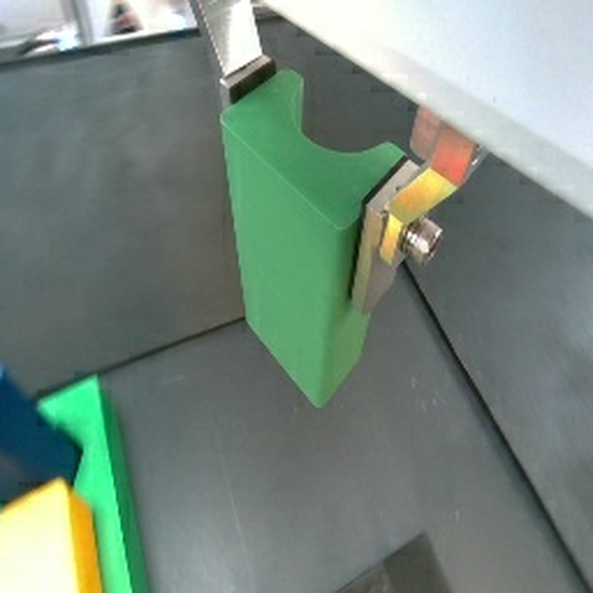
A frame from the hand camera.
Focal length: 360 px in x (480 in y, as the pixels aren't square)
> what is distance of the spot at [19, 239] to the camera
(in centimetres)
about 31.0cm
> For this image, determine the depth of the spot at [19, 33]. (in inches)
about 22.5in
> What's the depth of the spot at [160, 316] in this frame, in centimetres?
about 35.7cm
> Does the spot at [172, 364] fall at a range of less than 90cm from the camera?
yes
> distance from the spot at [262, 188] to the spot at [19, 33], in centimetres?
about 67.6cm
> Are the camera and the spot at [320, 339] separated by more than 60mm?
yes
